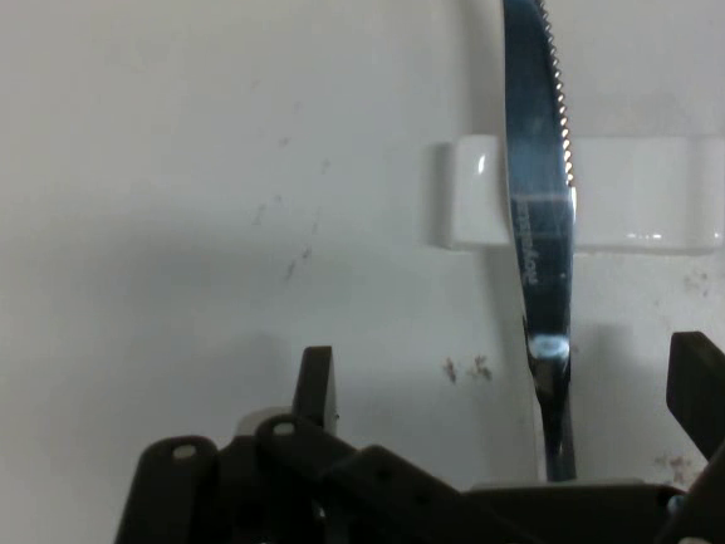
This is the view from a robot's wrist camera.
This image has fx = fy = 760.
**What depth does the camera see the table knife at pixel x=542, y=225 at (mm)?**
205 millimeters

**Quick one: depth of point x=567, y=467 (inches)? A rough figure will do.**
8 inches

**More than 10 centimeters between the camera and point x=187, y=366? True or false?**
true

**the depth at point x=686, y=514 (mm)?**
99 millimeters

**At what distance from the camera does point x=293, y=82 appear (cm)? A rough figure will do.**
24 centimeters

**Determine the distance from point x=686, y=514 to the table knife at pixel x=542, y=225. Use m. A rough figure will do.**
0.12 meters

